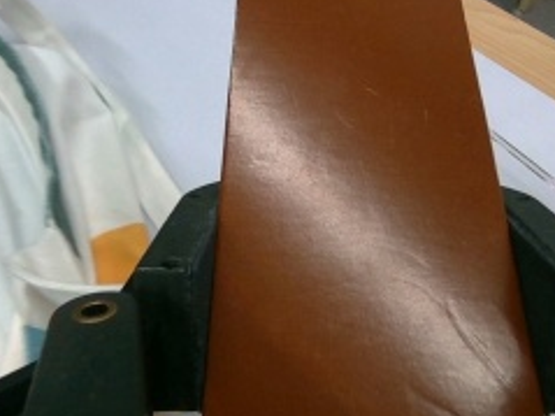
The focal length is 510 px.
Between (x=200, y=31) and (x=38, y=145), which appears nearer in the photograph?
(x=38, y=145)

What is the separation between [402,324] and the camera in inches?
2.95

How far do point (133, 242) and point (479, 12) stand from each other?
36.5 cm

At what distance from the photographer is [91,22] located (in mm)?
400

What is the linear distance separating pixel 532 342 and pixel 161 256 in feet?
0.184

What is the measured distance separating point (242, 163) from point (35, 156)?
0.210 m

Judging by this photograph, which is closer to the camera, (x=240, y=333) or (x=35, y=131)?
(x=240, y=333)

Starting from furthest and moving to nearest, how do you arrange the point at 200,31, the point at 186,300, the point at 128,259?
1. the point at 200,31
2. the point at 128,259
3. the point at 186,300

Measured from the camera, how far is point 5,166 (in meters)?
0.261

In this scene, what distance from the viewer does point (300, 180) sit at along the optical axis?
0.087 meters

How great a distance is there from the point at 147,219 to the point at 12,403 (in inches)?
9.31

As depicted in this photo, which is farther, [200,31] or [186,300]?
[200,31]

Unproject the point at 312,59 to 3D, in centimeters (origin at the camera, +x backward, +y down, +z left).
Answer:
(-9.8, -2.9, -0.7)

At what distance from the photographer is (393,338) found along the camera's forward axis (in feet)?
0.243

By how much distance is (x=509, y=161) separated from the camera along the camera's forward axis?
0.319 metres

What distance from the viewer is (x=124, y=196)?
0.280 m

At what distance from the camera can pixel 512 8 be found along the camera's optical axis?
1366 millimetres

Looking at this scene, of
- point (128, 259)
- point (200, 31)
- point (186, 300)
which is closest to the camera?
point (186, 300)

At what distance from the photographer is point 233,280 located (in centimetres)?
7.9

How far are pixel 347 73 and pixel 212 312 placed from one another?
2.02 inches

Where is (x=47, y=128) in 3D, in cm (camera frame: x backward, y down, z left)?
(-25.0, -3.8, 11.1)

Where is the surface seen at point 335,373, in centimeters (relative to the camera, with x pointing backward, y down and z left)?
(-7.2, 2.3, -0.8)

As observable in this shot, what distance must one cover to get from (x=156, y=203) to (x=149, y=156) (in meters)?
0.035
